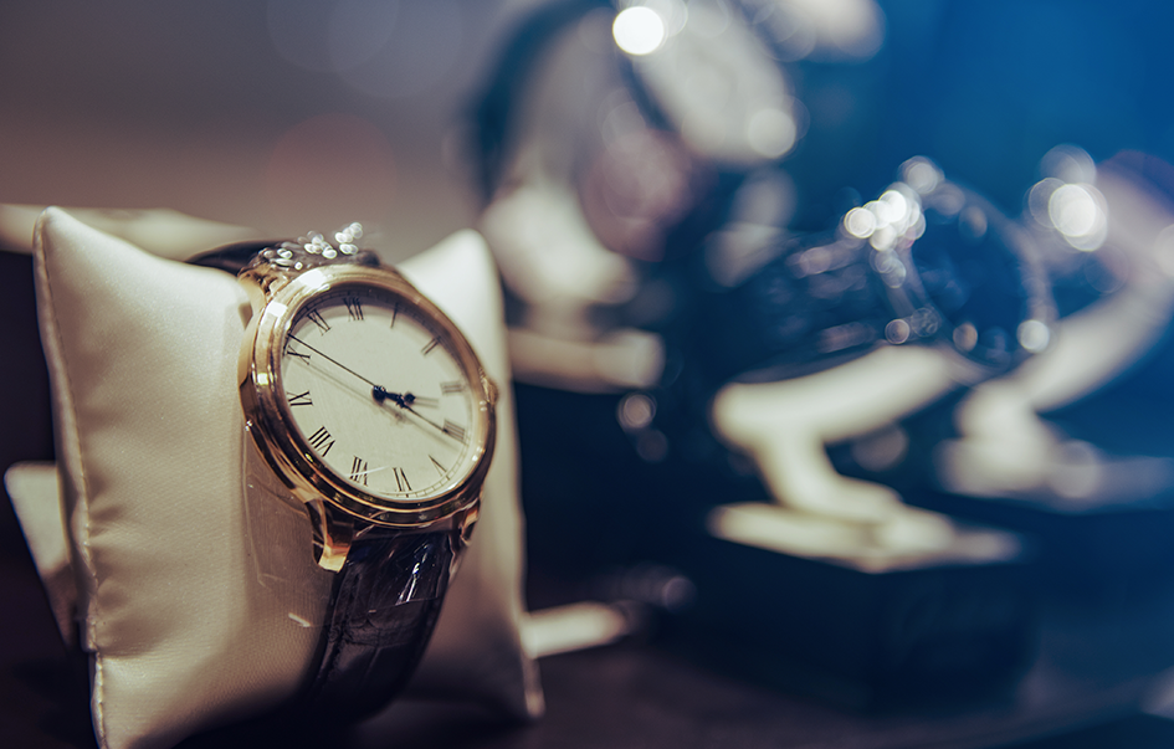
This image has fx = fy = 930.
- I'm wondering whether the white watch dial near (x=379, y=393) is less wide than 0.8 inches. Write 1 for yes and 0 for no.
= 0
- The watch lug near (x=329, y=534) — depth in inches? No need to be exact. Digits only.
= 5
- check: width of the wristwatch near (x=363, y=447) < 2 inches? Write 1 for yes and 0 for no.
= 1
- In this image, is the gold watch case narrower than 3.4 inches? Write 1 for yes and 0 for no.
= 1
